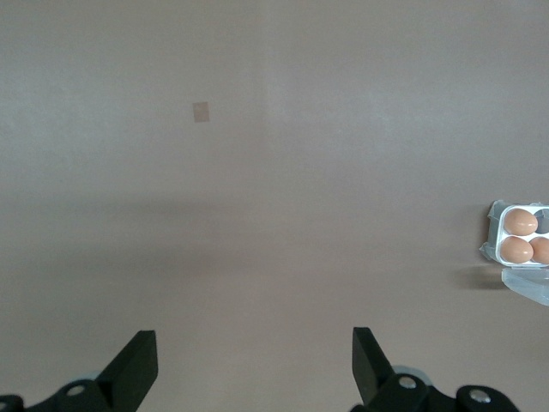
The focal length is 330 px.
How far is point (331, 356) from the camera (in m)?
0.59
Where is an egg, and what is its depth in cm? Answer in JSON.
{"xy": [521, 223], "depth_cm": 50.2}
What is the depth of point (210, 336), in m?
0.58
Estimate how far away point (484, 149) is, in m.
0.53
